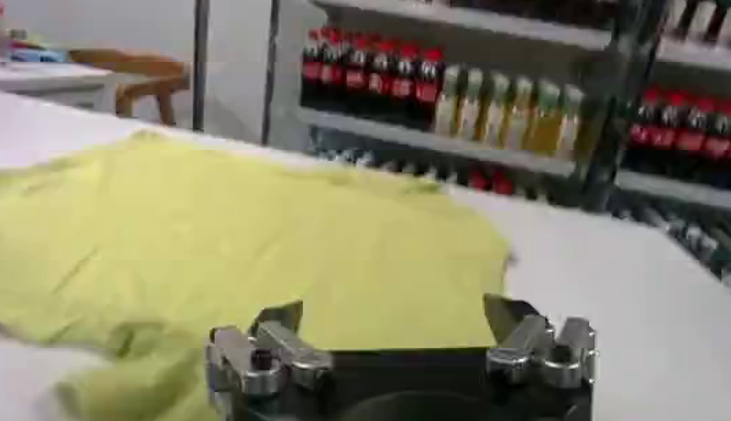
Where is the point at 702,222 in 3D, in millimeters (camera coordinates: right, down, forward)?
(1009, 35, 1308)

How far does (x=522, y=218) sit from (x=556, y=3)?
989mm

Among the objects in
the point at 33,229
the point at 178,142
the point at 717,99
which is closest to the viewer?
the point at 33,229

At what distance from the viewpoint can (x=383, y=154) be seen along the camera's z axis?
1.471m

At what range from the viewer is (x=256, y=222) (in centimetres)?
41.3

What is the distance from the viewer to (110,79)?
119.5 centimetres

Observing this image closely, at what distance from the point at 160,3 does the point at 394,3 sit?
135.6cm

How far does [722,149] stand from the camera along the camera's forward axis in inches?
43.60

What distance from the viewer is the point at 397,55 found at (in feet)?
4.275

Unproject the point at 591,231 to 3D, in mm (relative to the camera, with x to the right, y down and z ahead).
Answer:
(242, 23, 477)

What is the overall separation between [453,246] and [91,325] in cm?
27.9

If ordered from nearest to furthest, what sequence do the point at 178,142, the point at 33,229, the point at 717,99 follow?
the point at 33,229 < the point at 178,142 < the point at 717,99

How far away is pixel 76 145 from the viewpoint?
547mm

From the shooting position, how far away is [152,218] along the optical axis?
401mm

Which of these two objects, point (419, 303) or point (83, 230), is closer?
point (419, 303)

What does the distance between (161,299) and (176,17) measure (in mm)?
2150

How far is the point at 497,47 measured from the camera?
1.322 m

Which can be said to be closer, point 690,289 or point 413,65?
point 690,289

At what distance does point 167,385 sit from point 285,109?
126.0 cm

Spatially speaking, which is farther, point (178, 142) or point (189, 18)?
point (189, 18)

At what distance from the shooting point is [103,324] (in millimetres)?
268

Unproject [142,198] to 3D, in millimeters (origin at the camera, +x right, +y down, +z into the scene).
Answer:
(-208, -11, 434)

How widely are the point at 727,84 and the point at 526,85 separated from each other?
55.7 cm
